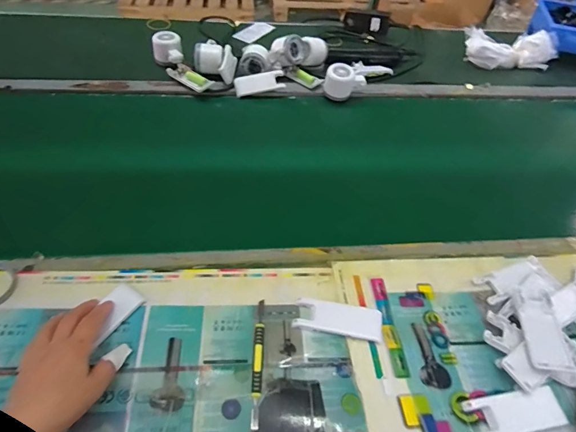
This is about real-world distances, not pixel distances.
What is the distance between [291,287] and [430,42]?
2.732ft

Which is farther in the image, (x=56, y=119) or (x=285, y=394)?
(x=56, y=119)

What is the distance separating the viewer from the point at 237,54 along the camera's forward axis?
2.773ft

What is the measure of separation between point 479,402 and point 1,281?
0.56 meters

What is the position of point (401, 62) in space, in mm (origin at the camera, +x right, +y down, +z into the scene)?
(271, -367, 913)

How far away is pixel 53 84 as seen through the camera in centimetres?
75.4

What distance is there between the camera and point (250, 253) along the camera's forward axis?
0.52 m

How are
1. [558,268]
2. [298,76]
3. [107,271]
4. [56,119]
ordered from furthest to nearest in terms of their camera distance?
[298,76] → [56,119] → [558,268] → [107,271]

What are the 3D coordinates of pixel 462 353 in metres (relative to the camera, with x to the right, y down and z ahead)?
(0.205, 0.161, 0.452)

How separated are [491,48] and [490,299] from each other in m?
0.71

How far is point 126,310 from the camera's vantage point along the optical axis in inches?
17.21

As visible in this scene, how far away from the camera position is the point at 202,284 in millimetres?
473

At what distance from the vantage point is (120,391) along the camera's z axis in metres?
0.39

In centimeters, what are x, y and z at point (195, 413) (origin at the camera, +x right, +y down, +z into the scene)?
(-9.3, 19.8, 37.9)

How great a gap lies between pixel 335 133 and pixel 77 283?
0.52m

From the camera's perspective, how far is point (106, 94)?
76.2 cm

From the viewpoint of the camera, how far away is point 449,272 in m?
0.52

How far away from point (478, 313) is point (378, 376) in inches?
6.60

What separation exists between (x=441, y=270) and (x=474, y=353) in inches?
4.45

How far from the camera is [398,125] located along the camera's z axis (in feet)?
2.60

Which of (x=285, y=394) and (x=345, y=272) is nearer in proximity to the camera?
(x=285, y=394)

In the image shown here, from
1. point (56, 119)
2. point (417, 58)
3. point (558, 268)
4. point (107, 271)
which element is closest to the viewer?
point (107, 271)
